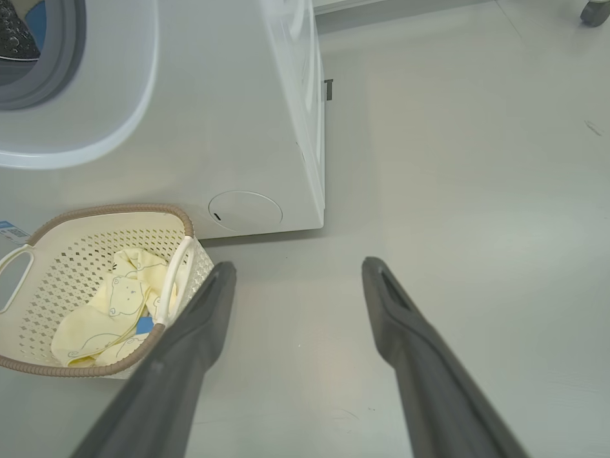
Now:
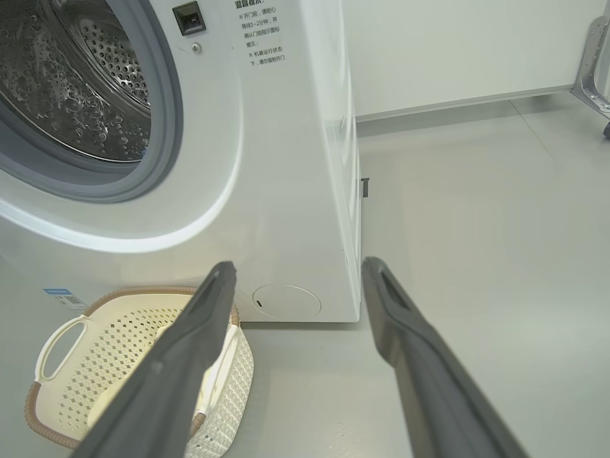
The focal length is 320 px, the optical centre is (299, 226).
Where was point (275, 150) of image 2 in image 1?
[197, 11]
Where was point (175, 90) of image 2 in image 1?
out of view
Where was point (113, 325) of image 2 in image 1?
[64, 254]
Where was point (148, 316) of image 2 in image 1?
[101, 241]
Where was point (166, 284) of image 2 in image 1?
[112, 203]
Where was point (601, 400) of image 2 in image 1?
[558, 282]
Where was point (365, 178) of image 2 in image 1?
[328, 80]
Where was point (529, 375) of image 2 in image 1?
[490, 264]
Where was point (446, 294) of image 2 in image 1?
[412, 194]
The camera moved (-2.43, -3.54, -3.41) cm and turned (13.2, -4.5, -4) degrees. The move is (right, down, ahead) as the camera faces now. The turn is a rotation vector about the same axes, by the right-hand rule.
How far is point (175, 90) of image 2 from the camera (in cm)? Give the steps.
Match in image 1: out of view, so can't triangulate
Depth by eye ≈ 30.4 cm
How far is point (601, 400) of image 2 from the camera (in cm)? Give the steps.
Match in image 1: (558, 282)
Lens distortion: too large to triangulate
Depth by eye ≈ 38.6 cm
